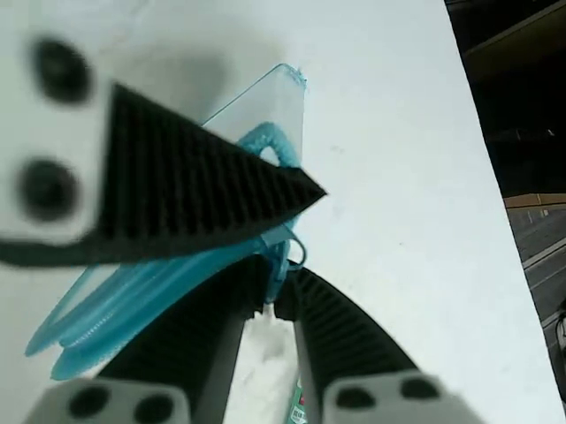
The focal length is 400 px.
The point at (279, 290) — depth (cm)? About 12.5 centimeters
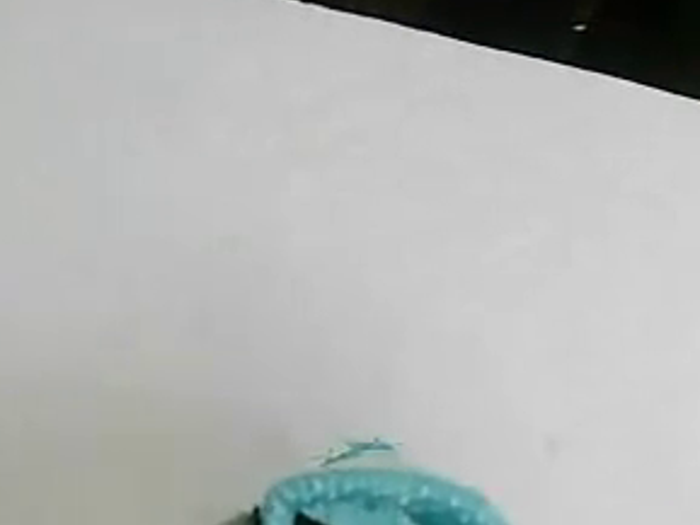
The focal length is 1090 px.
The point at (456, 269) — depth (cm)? About 38.4 centimeters
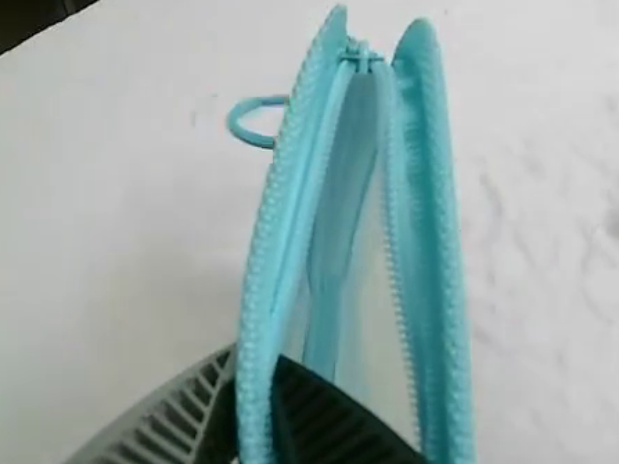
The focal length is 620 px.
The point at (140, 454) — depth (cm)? About 9.6 centimeters
